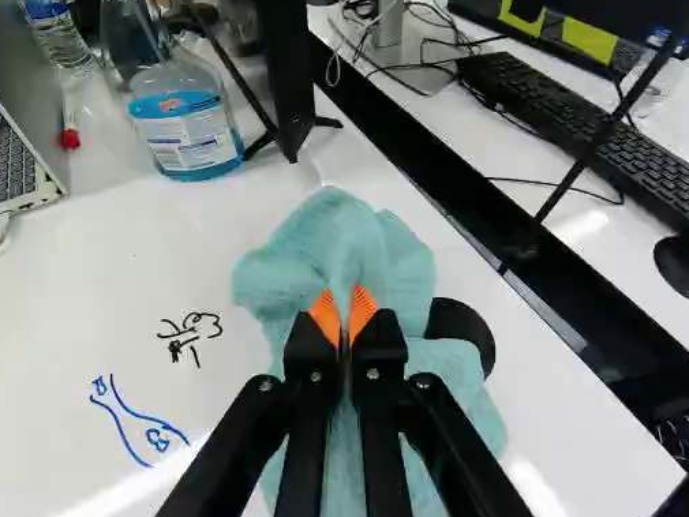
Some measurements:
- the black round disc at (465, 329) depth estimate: 32 cm
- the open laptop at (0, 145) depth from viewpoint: 44 cm
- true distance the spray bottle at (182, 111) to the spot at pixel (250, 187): 11 cm
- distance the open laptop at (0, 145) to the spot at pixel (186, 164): 29 cm
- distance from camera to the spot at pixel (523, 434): 27 cm
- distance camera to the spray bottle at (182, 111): 34 cm
